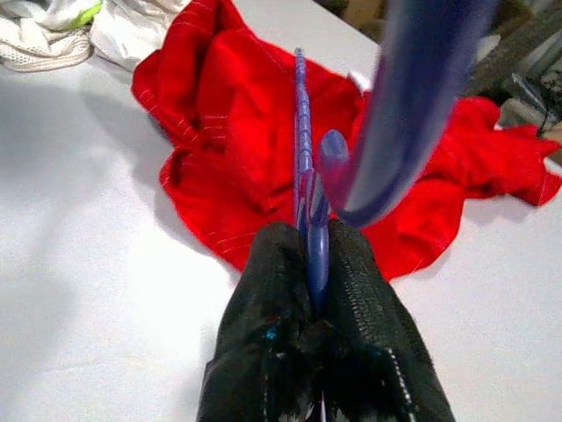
Prompt: Which of these is closer to the viewer: the spot at pixel (x=67, y=155) or the spot at pixel (x=81, y=325)?
Response: The spot at pixel (x=81, y=325)

Prompt: Compute the depth of the spot at pixel (x=125, y=244) in camera coordinates.
Response: 21 cm

Prompt: At what distance from the camera does the spot at pixel (x=516, y=234) appear?
Response: 34 cm

Prompt: From the camera's point of view, is the spot at pixel (x=462, y=318) or the spot at pixel (x=177, y=408) farther away?
Response: The spot at pixel (x=462, y=318)

Prompt: Would you say the spot at pixel (x=21, y=381) sits under 6.9 cm away from the camera? Reply YES or NO.
Response: NO

Prompt: Determine the distance from the spot at pixel (x=81, y=325) to the spot at pixel (x=67, y=155).
Response: 13 cm

Prompt: Roughly how far is the spot at pixel (x=462, y=318) from the spot at pixel (x=516, y=234) in the actual scene?
Response: 15 cm

